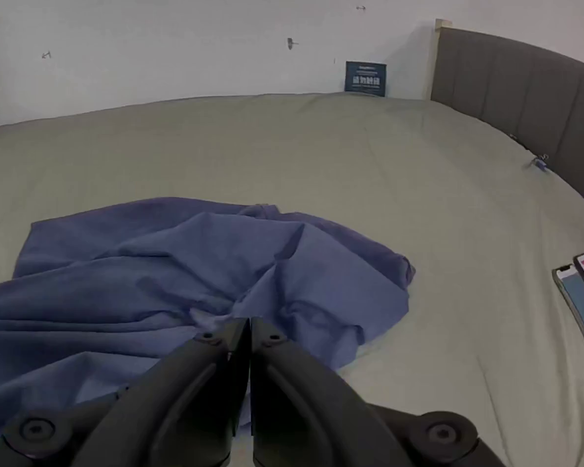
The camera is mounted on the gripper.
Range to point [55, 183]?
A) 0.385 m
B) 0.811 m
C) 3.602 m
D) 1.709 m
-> A
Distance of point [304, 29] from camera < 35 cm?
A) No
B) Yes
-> A
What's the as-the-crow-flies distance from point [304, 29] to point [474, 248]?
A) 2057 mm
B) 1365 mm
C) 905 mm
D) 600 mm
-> C
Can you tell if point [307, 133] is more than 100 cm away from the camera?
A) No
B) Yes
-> A
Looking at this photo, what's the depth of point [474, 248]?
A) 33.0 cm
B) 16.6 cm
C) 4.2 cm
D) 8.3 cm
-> A
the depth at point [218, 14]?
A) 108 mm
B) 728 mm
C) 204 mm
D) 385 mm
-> B
